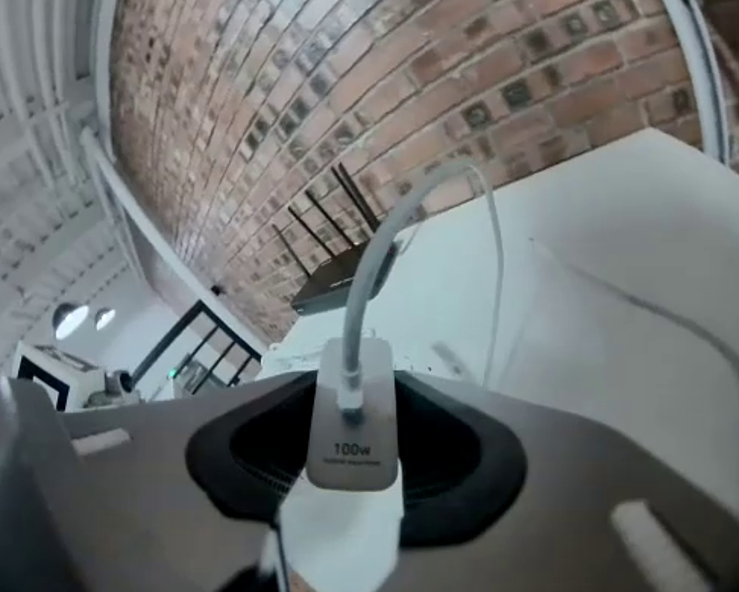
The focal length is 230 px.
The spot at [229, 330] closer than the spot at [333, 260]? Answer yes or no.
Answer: No.
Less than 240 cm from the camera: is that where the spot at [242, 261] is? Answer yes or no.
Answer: Yes.
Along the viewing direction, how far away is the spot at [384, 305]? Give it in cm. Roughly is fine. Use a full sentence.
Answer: The range from the camera to the spot at [384, 305] is 37 cm.
